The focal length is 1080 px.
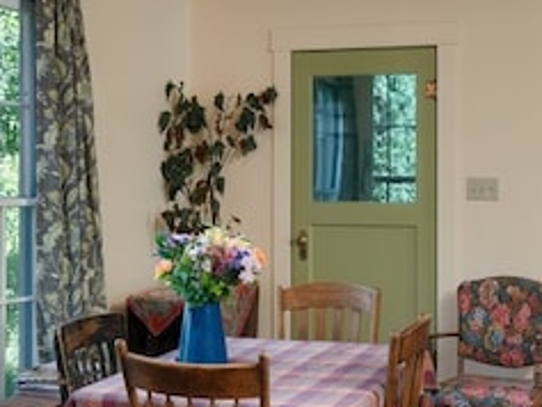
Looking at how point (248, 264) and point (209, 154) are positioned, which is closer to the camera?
point (248, 264)

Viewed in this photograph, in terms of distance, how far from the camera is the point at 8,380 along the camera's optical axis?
4.56 m

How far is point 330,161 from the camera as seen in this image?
6118 mm

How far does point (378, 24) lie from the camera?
599cm

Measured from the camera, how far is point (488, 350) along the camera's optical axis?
549 centimetres

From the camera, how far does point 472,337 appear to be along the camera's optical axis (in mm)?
5542

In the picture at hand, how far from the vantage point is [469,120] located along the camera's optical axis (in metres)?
5.82

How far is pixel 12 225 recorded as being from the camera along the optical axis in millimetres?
4667

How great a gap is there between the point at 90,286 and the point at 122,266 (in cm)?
61

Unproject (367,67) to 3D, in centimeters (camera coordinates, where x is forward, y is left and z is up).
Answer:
(603, -53, 75)

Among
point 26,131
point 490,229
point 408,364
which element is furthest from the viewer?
point 490,229

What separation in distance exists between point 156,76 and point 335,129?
1.03 metres

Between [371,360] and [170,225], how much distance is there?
7.99 feet

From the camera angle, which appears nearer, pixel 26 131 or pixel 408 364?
pixel 408 364

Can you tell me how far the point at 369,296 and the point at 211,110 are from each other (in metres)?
2.29

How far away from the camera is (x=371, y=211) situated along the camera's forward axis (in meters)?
6.00

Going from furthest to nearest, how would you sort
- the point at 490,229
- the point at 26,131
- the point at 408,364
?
1. the point at 490,229
2. the point at 26,131
3. the point at 408,364

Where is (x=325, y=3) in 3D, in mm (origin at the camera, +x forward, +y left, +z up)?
(6082, -306, 1104)

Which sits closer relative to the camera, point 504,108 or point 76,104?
point 76,104

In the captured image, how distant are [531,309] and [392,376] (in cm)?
263

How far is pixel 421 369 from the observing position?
3.57 metres

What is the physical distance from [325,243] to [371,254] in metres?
0.27

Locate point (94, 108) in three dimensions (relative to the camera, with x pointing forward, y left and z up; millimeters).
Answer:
(5231, 840, 449)
